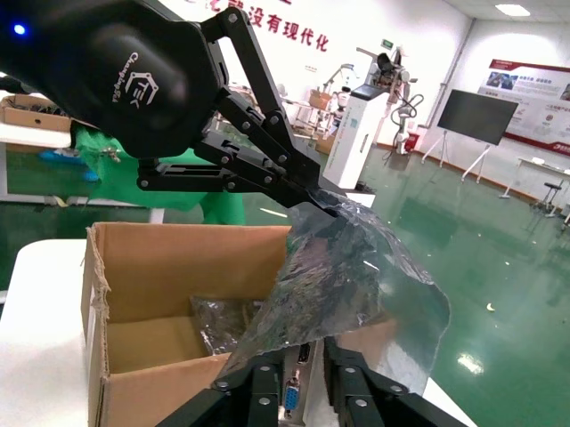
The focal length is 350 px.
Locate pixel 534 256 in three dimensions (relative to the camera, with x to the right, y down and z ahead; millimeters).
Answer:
(2661, 439, 3708)

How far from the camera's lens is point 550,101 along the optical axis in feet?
18.456

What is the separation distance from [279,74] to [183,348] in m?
5.905

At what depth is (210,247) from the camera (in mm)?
515

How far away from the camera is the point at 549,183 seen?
5.558 m

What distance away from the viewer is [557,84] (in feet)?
18.243

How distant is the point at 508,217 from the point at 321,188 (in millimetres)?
5630

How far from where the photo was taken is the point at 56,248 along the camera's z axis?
2.049 feet

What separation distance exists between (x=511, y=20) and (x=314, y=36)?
137.14 inches

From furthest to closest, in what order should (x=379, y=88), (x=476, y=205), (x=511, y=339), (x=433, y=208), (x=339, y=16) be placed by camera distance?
(x=339, y=16), (x=476, y=205), (x=433, y=208), (x=379, y=88), (x=511, y=339)

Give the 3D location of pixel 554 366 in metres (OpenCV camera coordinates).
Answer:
(1.555, 0.875, 2.007)

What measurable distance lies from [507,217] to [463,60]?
3483 millimetres

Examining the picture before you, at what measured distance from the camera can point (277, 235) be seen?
1.860ft

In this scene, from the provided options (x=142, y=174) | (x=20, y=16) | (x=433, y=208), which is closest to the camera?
(x=20, y=16)

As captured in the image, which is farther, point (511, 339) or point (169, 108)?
point (511, 339)

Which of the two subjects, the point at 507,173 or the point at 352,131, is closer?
the point at 352,131

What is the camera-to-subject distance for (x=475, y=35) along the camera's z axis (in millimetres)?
6454

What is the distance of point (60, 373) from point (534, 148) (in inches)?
278.90

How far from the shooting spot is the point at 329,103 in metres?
5.411

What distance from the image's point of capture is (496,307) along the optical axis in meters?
2.466

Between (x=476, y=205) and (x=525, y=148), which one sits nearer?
(x=476, y=205)

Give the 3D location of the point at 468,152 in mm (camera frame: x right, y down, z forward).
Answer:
(3428, -1193, 6534)

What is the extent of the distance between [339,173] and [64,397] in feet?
9.578
